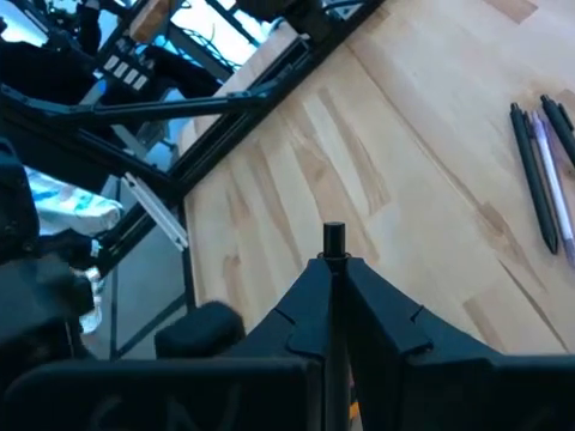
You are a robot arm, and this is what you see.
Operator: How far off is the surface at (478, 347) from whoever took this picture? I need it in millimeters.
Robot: 61
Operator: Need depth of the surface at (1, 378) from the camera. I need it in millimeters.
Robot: 142
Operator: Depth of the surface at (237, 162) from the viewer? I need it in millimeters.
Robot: 635
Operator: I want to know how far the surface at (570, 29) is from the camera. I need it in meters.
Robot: 0.341
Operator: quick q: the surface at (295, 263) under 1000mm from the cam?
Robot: yes
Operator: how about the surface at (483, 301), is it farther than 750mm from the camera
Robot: no
